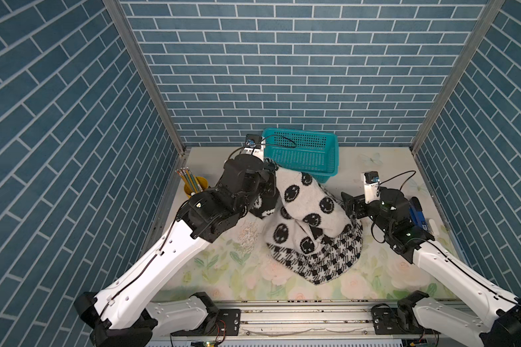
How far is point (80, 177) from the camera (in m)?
0.659
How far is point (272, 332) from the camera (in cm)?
73.9
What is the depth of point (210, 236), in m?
0.438
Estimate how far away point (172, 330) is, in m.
0.553
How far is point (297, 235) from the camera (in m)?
0.890
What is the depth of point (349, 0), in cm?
77.7
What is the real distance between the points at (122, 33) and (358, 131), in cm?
101.0
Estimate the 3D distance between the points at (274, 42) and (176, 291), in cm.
91.1
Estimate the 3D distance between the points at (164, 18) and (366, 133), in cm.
94.1
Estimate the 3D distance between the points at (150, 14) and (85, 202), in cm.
62.5
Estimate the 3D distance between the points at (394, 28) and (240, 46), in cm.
54.0
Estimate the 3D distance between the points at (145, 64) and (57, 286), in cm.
74.9
